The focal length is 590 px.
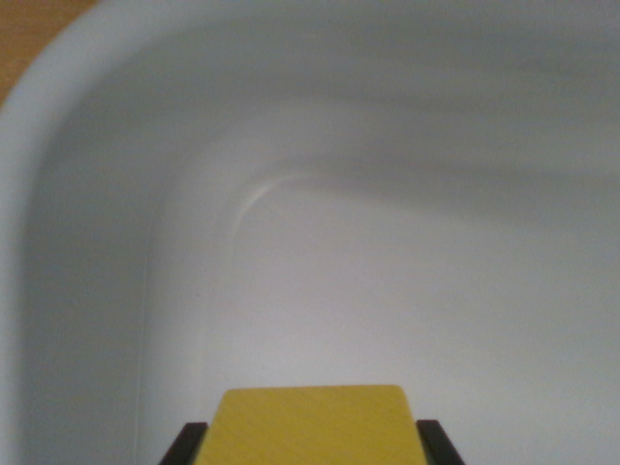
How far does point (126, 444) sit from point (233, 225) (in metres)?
0.114

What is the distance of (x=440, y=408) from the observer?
0.302 m

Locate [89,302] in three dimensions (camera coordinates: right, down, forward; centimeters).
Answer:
(-8.7, 2.5, 23.0)

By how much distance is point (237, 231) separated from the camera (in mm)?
291

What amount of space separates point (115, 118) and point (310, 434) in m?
0.127

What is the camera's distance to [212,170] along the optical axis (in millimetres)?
285

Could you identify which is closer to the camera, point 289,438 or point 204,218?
point 289,438

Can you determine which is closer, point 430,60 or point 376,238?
point 430,60

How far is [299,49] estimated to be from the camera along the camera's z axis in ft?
0.684

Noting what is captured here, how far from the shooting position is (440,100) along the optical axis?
27.8cm

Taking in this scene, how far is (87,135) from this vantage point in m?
0.192

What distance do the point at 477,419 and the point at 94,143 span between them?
224 mm

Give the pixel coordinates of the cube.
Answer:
[316,423]

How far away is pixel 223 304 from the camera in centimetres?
29.7

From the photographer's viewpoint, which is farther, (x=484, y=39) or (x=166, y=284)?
(x=166, y=284)

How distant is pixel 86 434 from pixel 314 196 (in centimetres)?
14.3

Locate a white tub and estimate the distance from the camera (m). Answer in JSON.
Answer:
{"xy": [87, 291], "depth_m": 0.228}

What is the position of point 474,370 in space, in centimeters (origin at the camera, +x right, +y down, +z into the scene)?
(8.0, 6.6, 29.9)

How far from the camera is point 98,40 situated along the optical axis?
0.550ft
